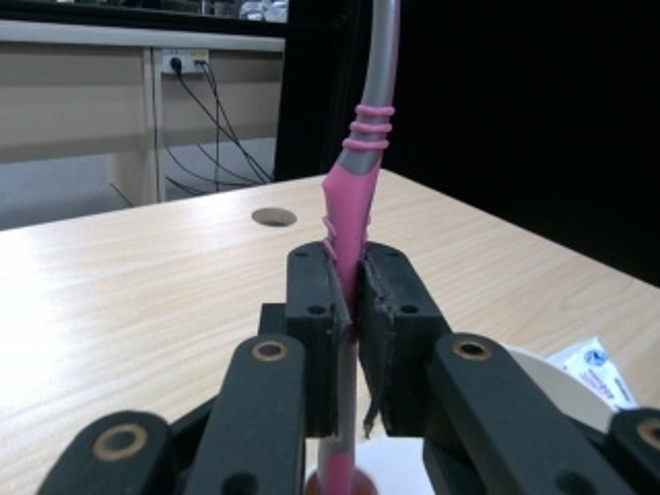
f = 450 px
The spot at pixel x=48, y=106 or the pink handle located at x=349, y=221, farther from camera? the spot at pixel x=48, y=106
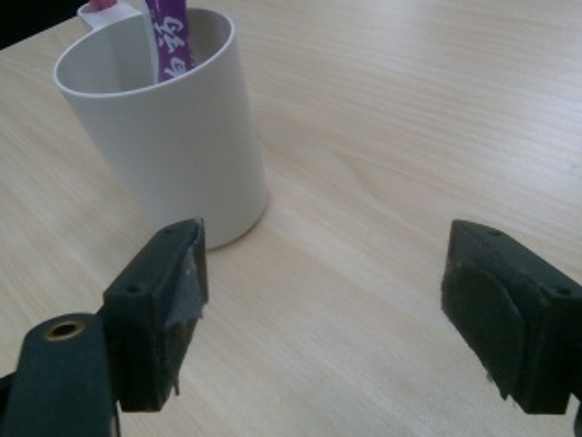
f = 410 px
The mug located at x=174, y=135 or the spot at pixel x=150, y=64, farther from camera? the spot at pixel x=150, y=64
